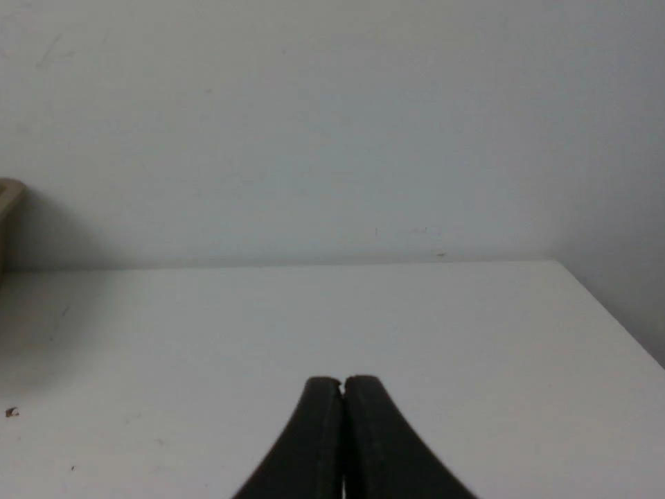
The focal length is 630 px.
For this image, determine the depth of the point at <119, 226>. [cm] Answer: 57.2
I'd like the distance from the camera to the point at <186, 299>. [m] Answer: 0.536
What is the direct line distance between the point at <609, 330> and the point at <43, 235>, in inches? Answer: 19.5
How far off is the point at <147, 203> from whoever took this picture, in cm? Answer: 56.6
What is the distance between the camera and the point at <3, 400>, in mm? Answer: 407
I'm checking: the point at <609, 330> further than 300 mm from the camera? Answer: Yes
